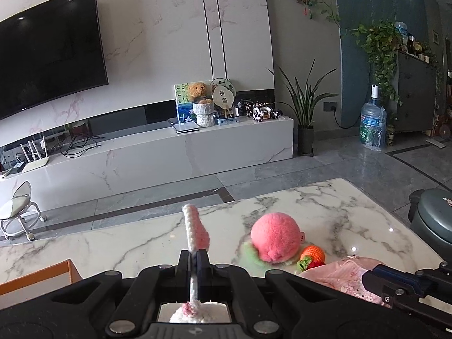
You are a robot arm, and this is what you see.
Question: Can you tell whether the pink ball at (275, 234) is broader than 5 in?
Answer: No.

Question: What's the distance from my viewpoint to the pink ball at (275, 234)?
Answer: 14.0 in.

